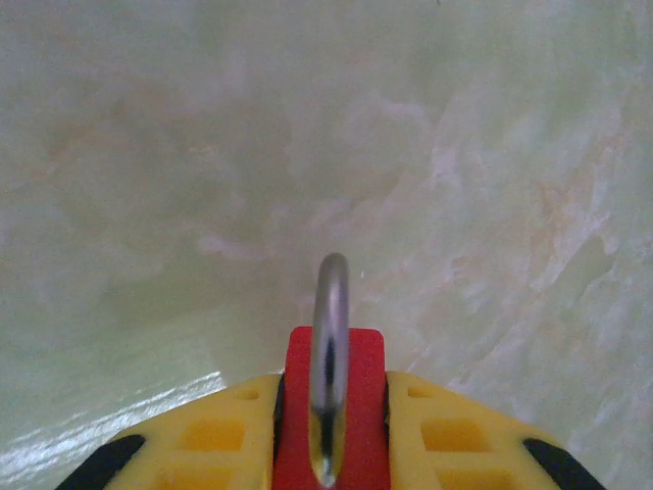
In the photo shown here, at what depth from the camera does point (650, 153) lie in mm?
194

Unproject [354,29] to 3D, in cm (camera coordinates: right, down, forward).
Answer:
(0.8, -6.0, 11.2)

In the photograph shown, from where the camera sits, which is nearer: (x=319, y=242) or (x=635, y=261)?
(x=319, y=242)

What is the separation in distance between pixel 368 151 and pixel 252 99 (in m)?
0.039

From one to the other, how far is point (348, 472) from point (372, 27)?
0.112 metres

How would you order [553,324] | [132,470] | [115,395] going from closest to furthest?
1. [132,470]
2. [115,395]
3. [553,324]

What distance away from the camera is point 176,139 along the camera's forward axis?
98 millimetres

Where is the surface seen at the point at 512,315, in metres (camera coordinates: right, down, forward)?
(0.082, 0.031, 0.175)

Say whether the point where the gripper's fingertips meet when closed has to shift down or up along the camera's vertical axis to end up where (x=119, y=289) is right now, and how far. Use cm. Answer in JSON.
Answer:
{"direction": "up", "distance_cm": 1.9}

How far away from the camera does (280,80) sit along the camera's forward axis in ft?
0.348

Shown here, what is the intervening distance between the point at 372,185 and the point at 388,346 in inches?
2.35

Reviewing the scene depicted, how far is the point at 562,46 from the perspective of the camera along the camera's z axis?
0.150 metres

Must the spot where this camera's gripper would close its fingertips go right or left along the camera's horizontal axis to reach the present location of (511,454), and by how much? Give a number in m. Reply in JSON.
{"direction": "right", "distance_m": 0.026}

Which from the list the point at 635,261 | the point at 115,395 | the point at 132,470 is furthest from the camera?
the point at 635,261

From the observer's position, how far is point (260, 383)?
0.082 m

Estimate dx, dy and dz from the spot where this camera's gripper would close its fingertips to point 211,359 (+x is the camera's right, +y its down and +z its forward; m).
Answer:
(-0.034, 0.004, 0.021)

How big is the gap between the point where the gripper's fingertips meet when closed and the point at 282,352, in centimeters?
3.5

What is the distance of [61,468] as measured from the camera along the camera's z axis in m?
0.104

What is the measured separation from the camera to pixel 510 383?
0.612 feet

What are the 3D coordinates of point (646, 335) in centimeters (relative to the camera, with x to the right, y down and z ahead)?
(19.2, 5.4, 23.8)

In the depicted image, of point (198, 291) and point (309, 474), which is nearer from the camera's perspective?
point (309, 474)

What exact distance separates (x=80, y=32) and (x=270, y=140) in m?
0.048

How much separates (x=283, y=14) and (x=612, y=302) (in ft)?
0.709

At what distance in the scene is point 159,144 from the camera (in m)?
0.097

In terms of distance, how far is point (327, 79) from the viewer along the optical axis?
4.40 inches

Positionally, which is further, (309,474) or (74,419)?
(74,419)

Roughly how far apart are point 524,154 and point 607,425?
0.642 feet
